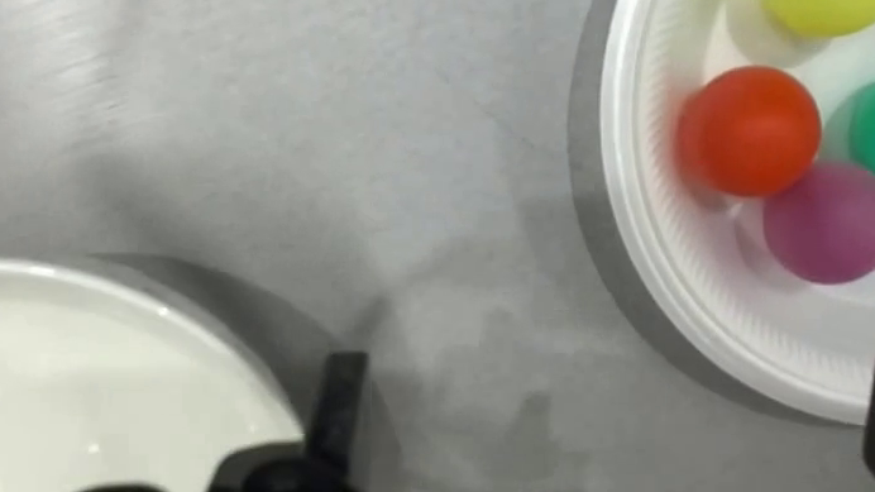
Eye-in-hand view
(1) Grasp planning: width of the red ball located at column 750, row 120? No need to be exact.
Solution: 4 cm or so.
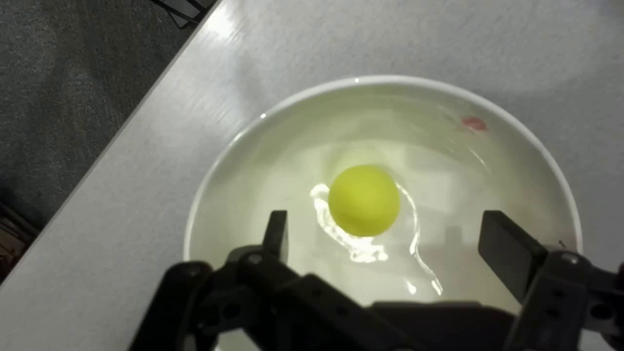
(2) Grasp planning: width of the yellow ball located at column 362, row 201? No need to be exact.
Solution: 4 cm or so.
